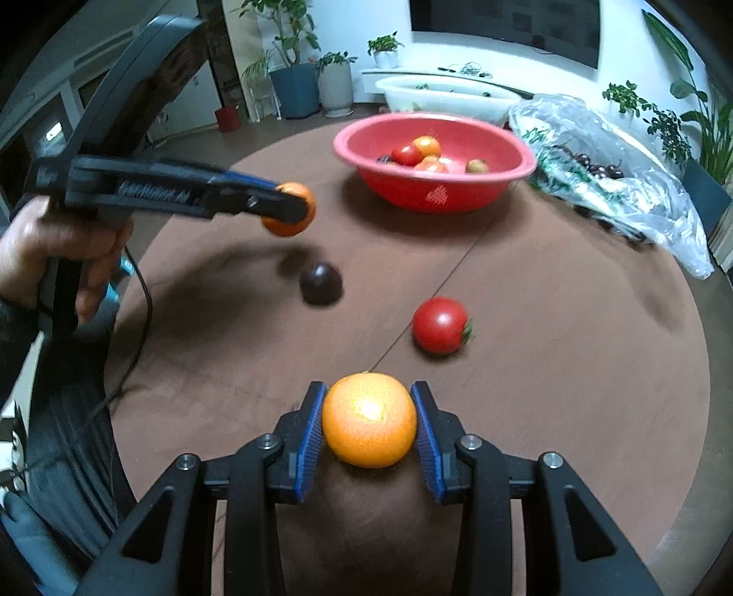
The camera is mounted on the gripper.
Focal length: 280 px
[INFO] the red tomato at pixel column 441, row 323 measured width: 0.032 m
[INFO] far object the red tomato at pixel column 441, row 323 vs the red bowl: the red bowl
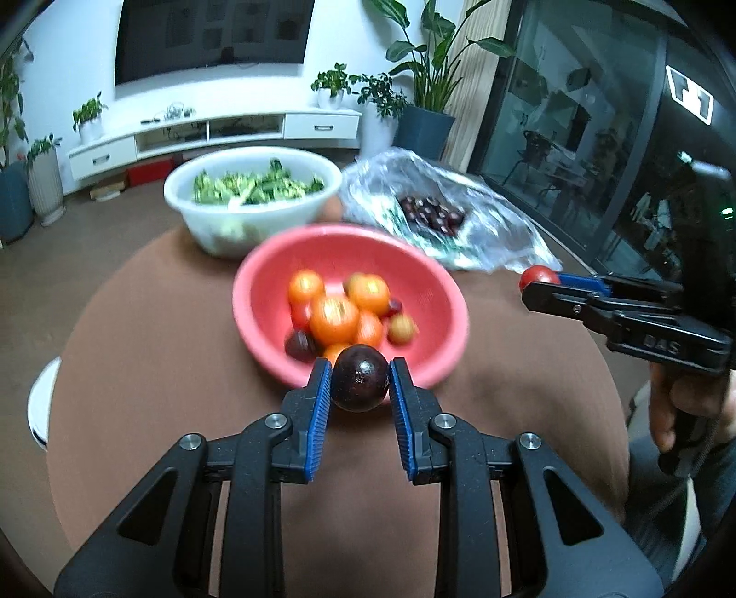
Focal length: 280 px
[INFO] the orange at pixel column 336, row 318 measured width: 0.038 m
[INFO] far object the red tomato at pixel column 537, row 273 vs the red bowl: the red bowl
